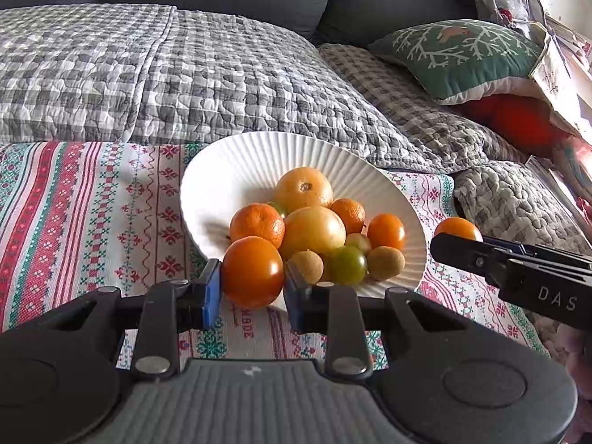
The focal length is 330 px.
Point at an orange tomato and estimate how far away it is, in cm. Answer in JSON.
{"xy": [252, 268], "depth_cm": 13.9}
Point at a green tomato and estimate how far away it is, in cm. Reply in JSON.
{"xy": [347, 265], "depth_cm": 22.0}
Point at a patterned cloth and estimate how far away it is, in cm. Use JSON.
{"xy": [11, 231], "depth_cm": 21.1}
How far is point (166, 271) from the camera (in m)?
0.224
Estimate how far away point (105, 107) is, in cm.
30.9
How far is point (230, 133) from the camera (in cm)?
35.0
